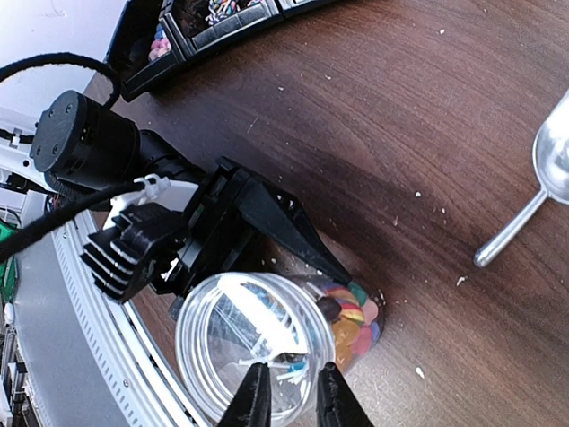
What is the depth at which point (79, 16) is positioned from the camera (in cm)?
44.4

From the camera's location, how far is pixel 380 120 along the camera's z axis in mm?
222

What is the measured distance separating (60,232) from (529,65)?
67.2cm

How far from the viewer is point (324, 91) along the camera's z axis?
0.25 metres

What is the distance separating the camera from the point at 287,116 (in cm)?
26.2

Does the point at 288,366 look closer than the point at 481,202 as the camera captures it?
Yes

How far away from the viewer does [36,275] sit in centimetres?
48.5

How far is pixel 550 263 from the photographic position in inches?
5.76

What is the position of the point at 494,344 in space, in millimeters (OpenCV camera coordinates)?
(138, 87, 155)

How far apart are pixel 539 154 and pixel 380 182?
116mm

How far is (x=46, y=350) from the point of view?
0.43 m

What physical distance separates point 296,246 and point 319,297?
1.23 inches

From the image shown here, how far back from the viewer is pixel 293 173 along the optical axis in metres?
0.25

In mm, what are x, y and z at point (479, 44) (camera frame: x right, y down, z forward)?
(163, -142, 191)

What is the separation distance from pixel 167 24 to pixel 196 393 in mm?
344

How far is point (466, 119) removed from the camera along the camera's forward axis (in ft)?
0.62

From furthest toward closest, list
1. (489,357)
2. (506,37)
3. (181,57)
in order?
(181,57)
(506,37)
(489,357)

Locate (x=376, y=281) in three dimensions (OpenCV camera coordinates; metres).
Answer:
(0.064, 0.047, 0.202)

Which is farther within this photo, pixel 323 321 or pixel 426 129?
pixel 426 129

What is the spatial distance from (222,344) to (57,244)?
19.65 inches

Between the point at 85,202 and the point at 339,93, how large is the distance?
213 mm

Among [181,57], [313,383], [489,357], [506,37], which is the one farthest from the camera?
[181,57]

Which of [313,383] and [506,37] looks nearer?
[313,383]
